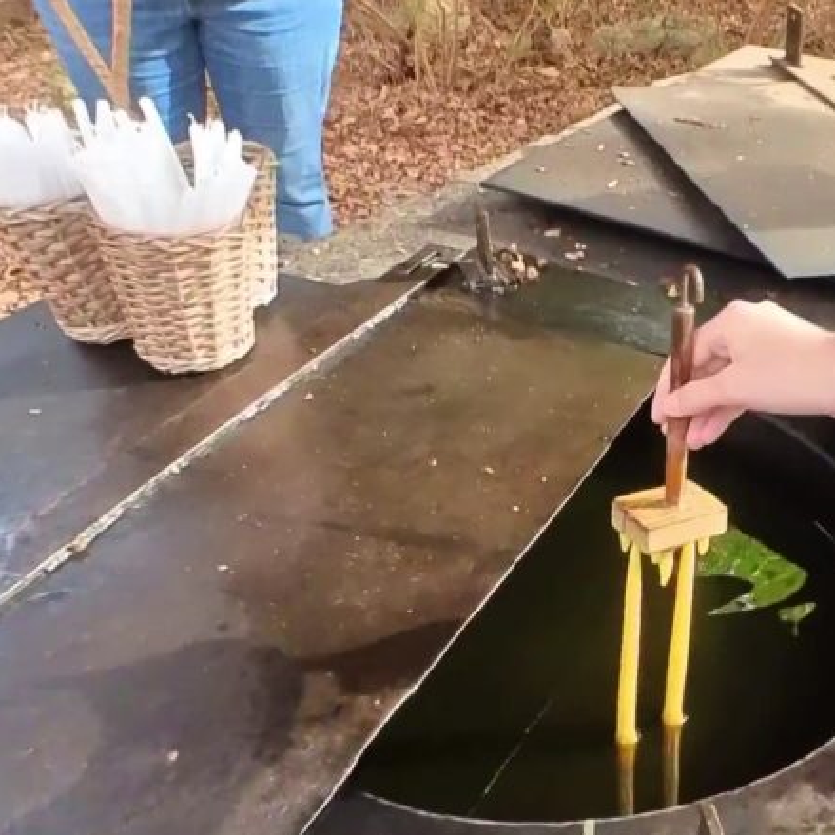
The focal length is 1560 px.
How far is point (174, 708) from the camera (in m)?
0.914
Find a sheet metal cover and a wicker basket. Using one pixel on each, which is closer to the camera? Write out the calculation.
Sheet metal cover: pixel (807, 824), depth ≈ 88.8 cm
Wicker basket: pixel (261, 225), depth ≈ 120.3 cm
Compare the depths: 88.8 < 120.3
Answer: sheet metal cover
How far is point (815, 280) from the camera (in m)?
1.424
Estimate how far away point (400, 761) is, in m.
1.129
